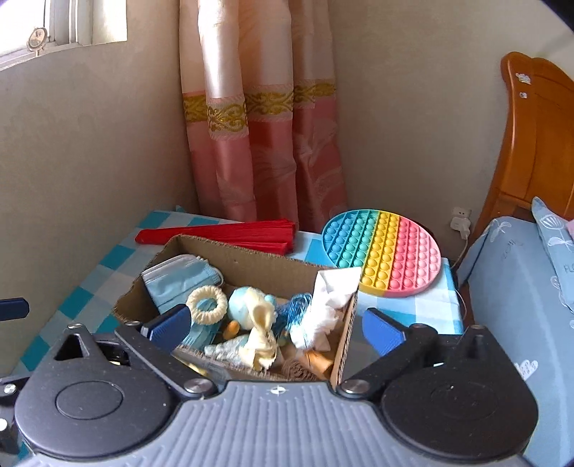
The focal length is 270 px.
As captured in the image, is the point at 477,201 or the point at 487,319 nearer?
the point at 487,319

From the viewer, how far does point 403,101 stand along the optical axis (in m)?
0.780

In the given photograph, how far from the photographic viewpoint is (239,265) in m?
0.317

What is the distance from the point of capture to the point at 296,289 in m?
0.308

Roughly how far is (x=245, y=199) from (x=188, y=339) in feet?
1.119

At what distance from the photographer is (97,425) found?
36mm

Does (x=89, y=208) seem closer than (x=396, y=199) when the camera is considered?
Yes

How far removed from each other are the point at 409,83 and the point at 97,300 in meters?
1.063

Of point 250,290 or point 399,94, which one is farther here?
point 399,94

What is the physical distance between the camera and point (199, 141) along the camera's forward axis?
1.786 feet

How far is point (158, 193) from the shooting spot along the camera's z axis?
1.716 feet

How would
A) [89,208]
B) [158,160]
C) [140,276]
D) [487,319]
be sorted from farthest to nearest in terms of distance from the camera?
[487,319]
[158,160]
[89,208]
[140,276]

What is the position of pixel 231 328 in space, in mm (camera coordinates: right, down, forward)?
(-50, 85, 267)

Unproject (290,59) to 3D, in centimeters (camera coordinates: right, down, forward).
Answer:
(2.3, -37.3, 43.6)

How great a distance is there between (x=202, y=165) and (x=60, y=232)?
35.7 centimetres

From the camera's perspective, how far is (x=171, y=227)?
0.466m

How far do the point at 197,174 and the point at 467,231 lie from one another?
1.046 meters

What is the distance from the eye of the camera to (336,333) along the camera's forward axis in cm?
26.9

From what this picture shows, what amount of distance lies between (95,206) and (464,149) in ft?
3.737

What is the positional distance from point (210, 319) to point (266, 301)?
59 mm

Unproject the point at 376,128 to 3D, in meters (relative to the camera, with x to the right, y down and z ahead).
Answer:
(0.362, -0.441, 0.878)

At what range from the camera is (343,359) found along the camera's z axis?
0.199m

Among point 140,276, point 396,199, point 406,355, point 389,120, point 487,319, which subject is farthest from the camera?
point 396,199
